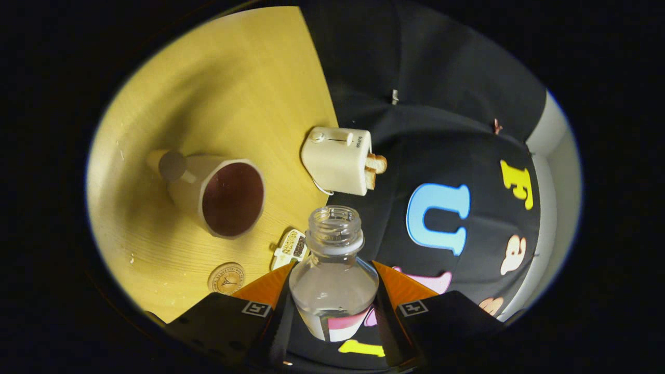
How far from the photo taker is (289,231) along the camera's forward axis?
0.415 m

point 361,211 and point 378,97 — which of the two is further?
point 378,97

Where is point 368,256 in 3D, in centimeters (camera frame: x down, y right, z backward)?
(26.6, 11.9, -58.7)

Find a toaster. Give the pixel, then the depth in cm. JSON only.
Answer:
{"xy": [337, 160], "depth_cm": 38.2}

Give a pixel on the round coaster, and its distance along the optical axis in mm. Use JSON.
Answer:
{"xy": [227, 278], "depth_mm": 229}

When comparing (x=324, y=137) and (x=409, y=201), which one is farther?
(x=409, y=201)

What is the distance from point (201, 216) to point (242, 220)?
6.2 cm

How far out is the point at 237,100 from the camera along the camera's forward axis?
7.84 inches

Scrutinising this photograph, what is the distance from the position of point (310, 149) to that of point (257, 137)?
14.6 centimetres

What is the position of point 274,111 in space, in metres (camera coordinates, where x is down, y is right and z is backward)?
(-0.191, -0.126, -0.291)

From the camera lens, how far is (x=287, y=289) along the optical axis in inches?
3.70

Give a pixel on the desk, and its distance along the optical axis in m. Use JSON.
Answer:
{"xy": [217, 94], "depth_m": 0.158}

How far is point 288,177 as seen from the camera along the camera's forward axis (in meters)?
0.402

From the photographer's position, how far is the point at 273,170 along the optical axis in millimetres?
342

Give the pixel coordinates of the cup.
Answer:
[223, 197]

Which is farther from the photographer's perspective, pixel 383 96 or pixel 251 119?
pixel 383 96

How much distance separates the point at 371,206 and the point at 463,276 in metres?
0.544

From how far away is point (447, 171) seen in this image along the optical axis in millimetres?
668

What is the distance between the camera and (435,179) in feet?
2.171

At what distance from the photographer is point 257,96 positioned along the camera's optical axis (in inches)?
9.33

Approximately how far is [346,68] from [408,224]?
1003 mm
